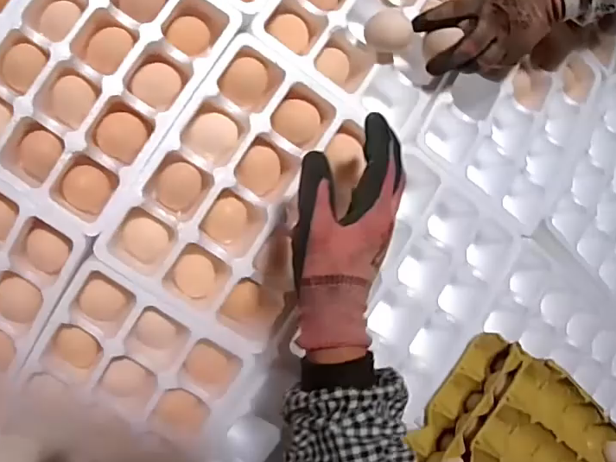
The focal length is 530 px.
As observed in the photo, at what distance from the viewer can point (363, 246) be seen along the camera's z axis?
0.360 meters

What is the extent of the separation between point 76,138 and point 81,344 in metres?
0.197

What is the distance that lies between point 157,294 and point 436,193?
285mm

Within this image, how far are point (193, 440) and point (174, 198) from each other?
230 mm

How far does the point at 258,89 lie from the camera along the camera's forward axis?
48.4 cm

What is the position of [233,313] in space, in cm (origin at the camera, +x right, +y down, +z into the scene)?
(-7.0, 7.8, 49.4)

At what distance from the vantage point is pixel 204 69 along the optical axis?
43.7 centimetres

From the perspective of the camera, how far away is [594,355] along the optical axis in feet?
1.996

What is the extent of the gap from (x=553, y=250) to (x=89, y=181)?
498 millimetres

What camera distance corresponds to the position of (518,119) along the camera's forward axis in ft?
1.766

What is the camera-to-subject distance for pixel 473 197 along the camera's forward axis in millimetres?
531

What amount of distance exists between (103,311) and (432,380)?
34.4 centimetres

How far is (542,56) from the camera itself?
0.571 m

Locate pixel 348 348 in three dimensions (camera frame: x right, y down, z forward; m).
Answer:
(0.028, 0.081, 0.358)

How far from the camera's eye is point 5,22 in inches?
15.05

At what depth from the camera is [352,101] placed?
1.594ft

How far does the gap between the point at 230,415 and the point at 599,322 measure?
470 millimetres

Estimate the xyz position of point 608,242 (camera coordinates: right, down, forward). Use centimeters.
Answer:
(38.2, 1.6, 59.6)
